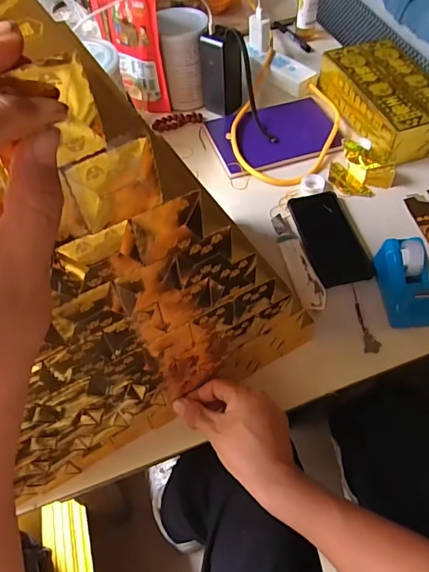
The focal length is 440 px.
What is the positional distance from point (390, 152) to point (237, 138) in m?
0.25

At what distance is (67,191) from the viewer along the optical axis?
0.682 ft

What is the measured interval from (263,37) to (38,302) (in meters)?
0.86

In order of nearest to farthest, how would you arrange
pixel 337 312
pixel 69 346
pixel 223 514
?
pixel 69 346, pixel 223 514, pixel 337 312

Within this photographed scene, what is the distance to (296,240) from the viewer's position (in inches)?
24.11

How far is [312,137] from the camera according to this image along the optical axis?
76.5 cm

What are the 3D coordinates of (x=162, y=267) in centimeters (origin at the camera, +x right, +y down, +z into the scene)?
(-3.3, -1.2, 28.4)

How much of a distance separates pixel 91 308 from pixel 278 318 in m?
0.22

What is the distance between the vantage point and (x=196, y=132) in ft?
2.60

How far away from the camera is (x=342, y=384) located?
497mm

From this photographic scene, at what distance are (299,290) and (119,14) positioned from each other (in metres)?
0.54

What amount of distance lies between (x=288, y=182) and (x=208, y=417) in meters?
0.42

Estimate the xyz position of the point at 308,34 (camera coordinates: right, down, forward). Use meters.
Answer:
(0.205, -0.543, 0.968)

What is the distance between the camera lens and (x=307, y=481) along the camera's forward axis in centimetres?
37.7

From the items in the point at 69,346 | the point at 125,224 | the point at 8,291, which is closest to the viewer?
the point at 8,291

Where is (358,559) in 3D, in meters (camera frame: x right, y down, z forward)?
(0.116, 0.221, 0.337)

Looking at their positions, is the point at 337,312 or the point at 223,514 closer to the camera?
the point at 223,514

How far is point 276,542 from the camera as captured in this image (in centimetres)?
45.3

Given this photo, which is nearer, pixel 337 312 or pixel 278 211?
pixel 337 312

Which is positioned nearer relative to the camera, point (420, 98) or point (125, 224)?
point (125, 224)

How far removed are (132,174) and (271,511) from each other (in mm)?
308

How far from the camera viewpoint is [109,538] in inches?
34.81

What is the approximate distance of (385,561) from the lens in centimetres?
33.0
